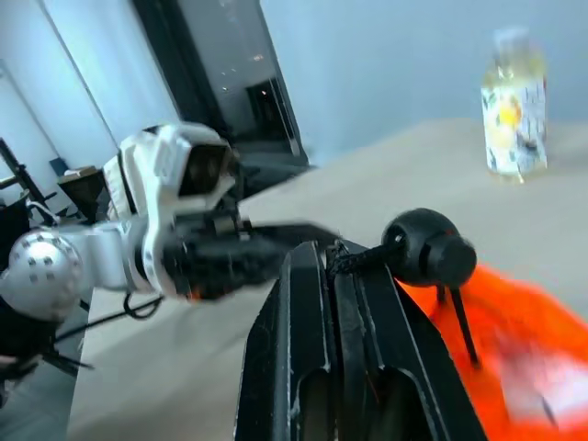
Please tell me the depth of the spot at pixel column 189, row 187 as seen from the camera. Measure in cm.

Maybe 24 centimetres.

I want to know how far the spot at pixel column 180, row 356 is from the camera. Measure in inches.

The depth is 14 inches.

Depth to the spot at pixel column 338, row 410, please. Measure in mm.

Roughly 61 millimetres.

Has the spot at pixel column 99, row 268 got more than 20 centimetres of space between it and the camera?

Yes.

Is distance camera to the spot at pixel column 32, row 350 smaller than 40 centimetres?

Yes.

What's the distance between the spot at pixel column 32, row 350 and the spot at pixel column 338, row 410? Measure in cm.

roughly 31 centimetres

